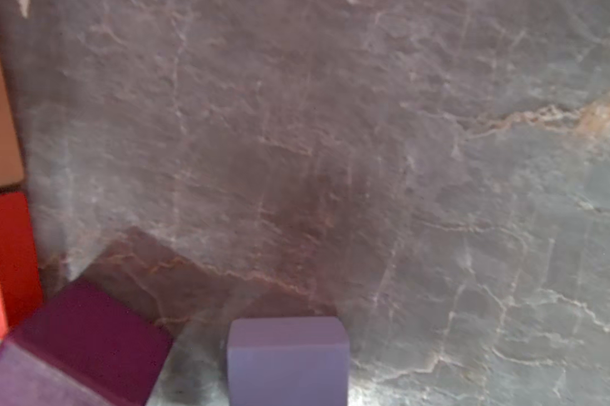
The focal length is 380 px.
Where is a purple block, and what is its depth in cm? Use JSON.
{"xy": [287, 355], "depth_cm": 8.7}
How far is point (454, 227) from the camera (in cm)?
9.8
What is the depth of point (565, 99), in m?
0.093
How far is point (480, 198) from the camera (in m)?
0.097
